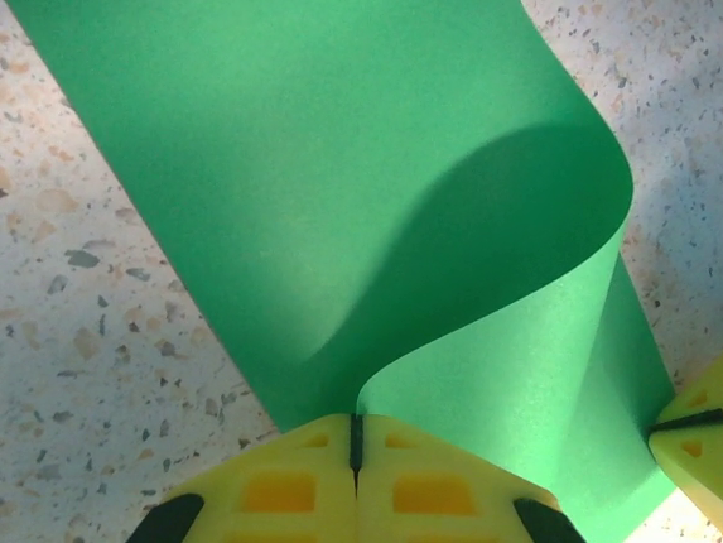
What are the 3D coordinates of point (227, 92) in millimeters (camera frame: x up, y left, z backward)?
(32, 24, -88)

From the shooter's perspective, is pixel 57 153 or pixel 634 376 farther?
pixel 634 376

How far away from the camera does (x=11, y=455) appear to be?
82mm

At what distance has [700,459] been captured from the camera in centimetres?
11.9

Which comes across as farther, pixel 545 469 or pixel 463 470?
pixel 545 469

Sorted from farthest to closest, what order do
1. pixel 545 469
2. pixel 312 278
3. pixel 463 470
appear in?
pixel 545 469
pixel 312 278
pixel 463 470

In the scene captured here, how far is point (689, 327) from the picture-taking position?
14.0cm

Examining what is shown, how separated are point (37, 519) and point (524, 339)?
0.317ft

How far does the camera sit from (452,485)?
69mm

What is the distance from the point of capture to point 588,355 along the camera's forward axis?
0.12 m

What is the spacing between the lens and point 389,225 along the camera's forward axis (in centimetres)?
9.7

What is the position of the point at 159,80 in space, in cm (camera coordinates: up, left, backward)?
(3.3, 3.5, -8.4)

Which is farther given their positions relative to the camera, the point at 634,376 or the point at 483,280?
the point at 634,376

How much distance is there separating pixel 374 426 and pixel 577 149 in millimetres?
74

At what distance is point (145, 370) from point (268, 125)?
50mm

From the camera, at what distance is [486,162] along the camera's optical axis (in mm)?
103

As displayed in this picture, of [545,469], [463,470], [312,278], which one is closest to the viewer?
[463,470]

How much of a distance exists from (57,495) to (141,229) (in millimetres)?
49

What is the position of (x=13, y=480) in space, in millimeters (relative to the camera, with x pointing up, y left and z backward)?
(-36, 60, -83)

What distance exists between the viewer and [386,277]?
0.10 m

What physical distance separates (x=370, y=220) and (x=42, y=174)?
58 mm

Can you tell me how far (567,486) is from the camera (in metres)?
0.13

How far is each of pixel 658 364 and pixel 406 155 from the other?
9.6cm
